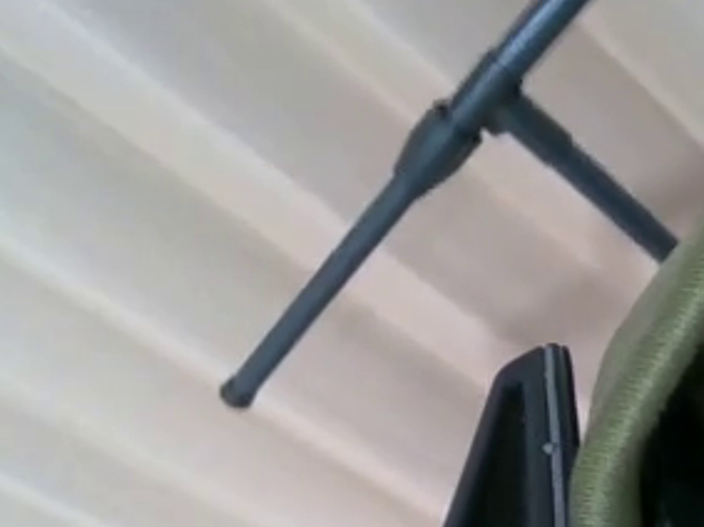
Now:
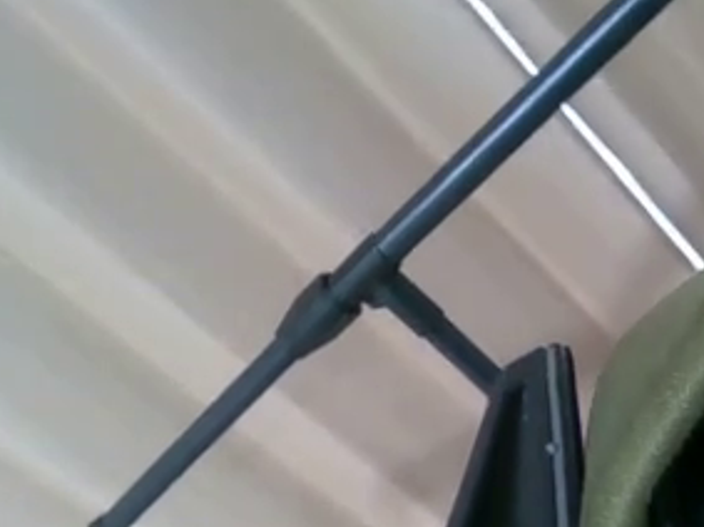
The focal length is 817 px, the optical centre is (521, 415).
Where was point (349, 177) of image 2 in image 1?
[446, 7]
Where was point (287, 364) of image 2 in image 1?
[407, 203]
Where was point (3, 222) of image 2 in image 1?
[101, 87]
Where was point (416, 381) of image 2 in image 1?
[525, 230]
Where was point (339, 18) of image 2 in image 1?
out of view
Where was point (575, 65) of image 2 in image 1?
out of view
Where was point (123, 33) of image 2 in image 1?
out of view
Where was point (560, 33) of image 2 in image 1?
out of view
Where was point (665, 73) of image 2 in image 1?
out of view
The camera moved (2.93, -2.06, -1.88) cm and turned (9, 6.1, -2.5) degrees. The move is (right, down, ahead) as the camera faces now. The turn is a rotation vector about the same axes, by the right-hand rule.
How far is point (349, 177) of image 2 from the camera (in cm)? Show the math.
Same point in image 1: (446, 7)
Lens distortion: small
Corrected for the turn = (446, 7) rotated by (-9, -6.1, 2.5) degrees = (379, 148)
Shift in x = 379 - 349 = 30 px
Pixels from centre = 379 - 521 = -142 px
Depth = (focal length * move right - pixels from centre * move ahead) / shift = (817 * 2.93 - (-142) * (-1.88)) / 30 = (2393.81 - 266.96) / 30 = 2126.85 / 30 = 70.9 cm
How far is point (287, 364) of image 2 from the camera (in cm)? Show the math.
Same point in image 1: (407, 203)
Lens distortion: small
Corrected for the turn = (407, 203) rotated by (-9, -6.1, 2.5) degrees = (328, 326)
Shift in x = 328 - 287 = 41 px
Pixels from centre = 328 - 521 = -193 px
Depth = (focal length * move right - pixels from centre * move ahead) / shift = (817 * 2.93 - (-193) * (-1.88)) / 41 = (2393.81 - 362.84) / 41 = 2030.97 / 41 = 49.5 cm
